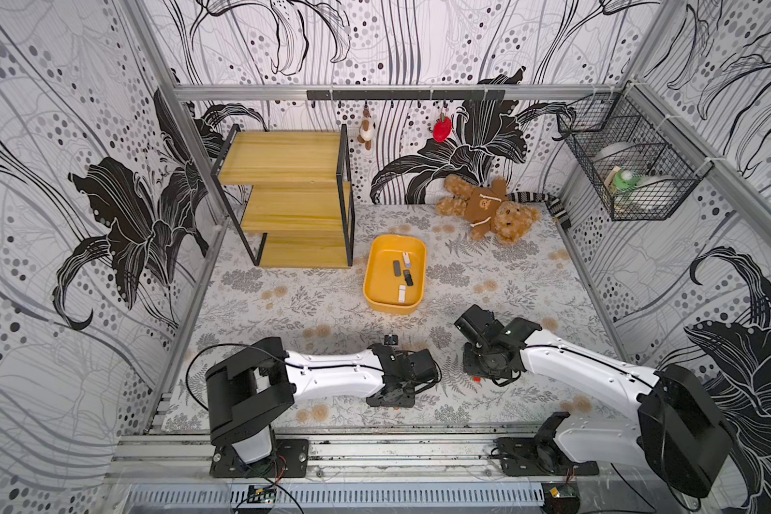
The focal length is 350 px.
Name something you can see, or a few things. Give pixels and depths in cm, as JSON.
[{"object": "striped plush tail", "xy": [556, 207], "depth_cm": 123.1}, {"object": "red hanging strawberry toy", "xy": [441, 129], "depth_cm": 96.1}, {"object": "brown teddy bear", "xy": [487, 209], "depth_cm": 111.7}, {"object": "small hanging plush toy", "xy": [366, 130], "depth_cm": 95.7}]
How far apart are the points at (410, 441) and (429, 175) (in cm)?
78.6
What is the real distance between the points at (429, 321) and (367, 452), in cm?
34.8
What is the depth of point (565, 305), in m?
0.986
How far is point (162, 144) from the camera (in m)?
0.920
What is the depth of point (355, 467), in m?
0.743
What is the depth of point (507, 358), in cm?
60.6
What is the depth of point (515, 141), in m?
1.086
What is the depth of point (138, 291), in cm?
83.6
